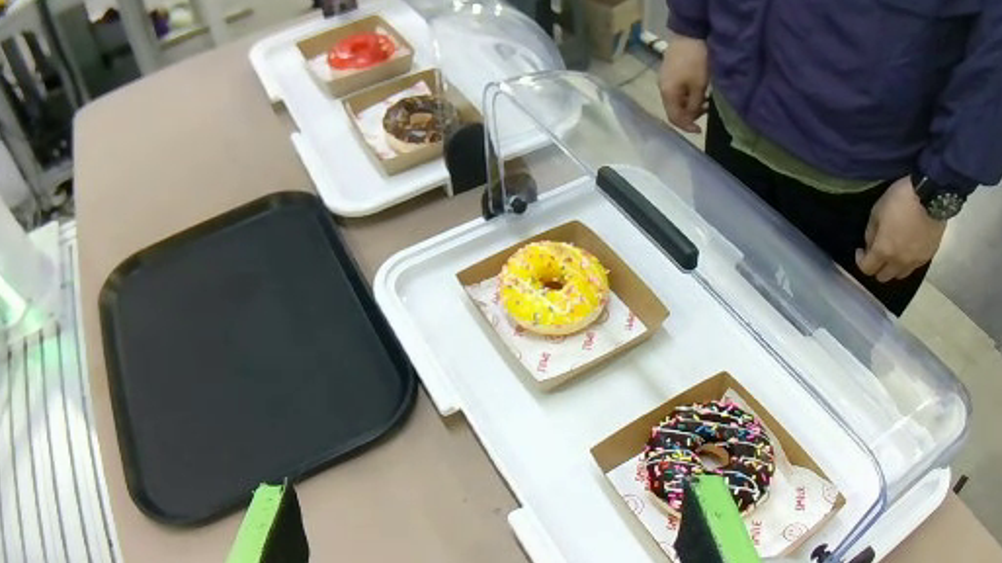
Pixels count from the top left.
Of the yellow donut at (555, 286) and the chocolate donut at (719, 429), the one sitting further away is the yellow donut.
For the yellow donut at (555, 286), the width is 9.0 cm.
